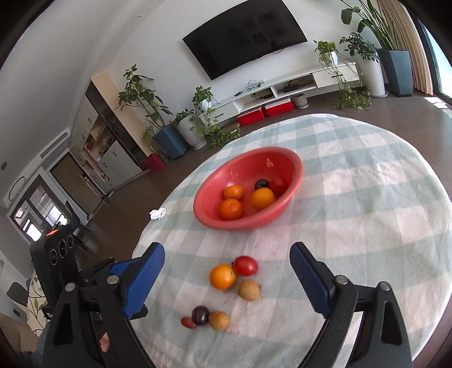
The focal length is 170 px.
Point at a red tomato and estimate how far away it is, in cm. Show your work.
Pixel: (243, 266)
Opposite edges: (232, 266), (258, 266)
Size in the image = 258 − 232 = 26 px
Physical size ≈ 3.3 cm
Distance from the camera = focal length × physical size ÷ size in the image = 170 × 3.3 ÷ 26 = 21.6 cm
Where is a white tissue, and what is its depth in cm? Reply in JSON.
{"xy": [159, 214], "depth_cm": 45.4}
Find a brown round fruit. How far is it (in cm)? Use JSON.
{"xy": [248, 289], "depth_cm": 18.2}
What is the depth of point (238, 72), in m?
1.796
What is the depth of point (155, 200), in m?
2.020
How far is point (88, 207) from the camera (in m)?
4.249
